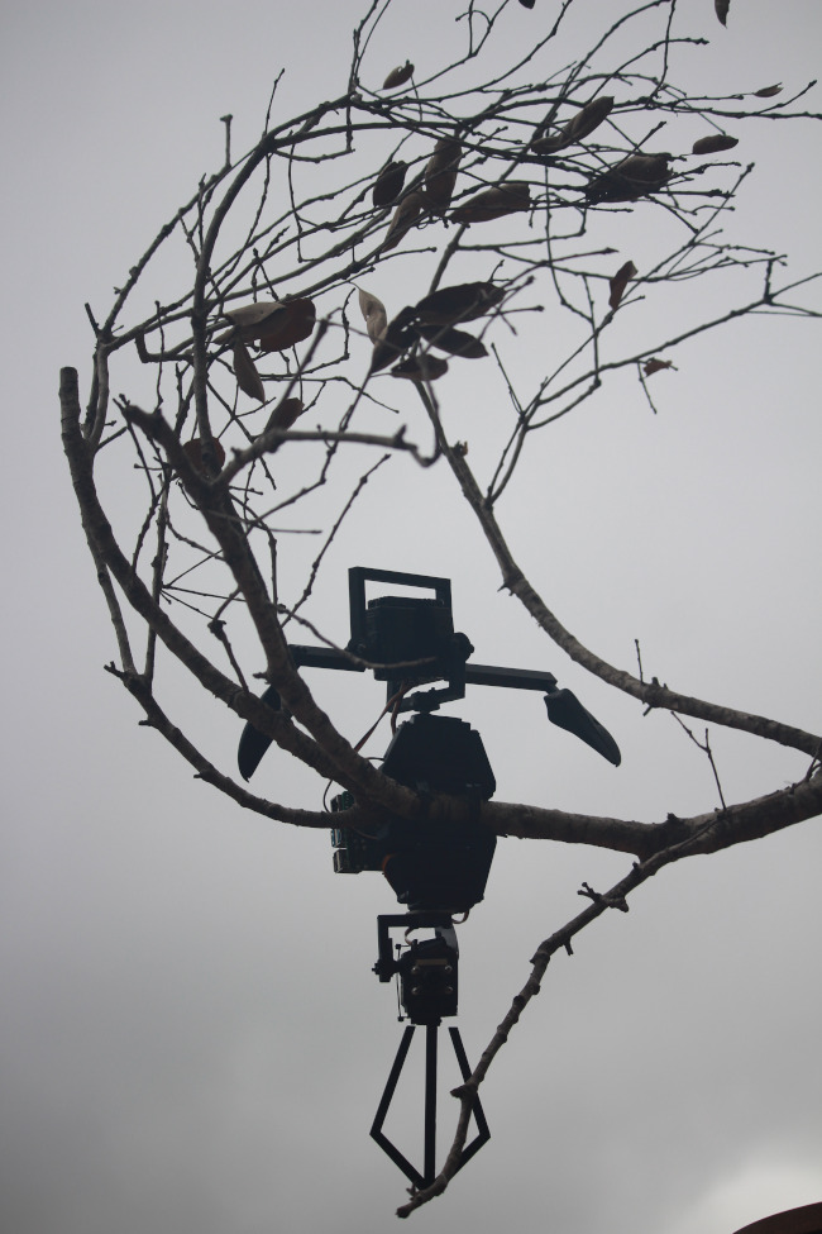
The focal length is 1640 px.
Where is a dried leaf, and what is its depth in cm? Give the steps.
Location: (458, 303)
Edges: (416, 314), (503, 291)
Apparent size = sqrt((503 - 416)^2 + (314 - 291)^2) = 90 px
Physical size ≈ 6.9 cm
Depth = focal length * physical size / apparent size = 1640 * 6.9 / 90 = 125.7 cm
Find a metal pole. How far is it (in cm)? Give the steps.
Location: (430, 1104)
Edges: (429, 1185), (430, 1024)
Apparent size = sqrt((430 - 429)^2 + (1185 - 1024)^2) = 161 px
Physical size ≈ 13.4 cm
Depth = focal length * physical size / apparent size = 1640 * 13.4 / 161 = 136.5 cm
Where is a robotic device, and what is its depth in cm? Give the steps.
Location: (425, 846)
Edges: (420, 577), (430, 1180)
Apparent size = sqrt((430 - 420)^2 + (1180 - 577)^2) = 603 px
Physical size ≈ 51.3 cm
Depth = focal length * physical size / apparent size = 1640 * 51.3 / 603 = 139.5 cm
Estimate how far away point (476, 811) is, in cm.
141.7
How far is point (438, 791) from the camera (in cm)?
140.3
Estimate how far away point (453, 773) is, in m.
1.42
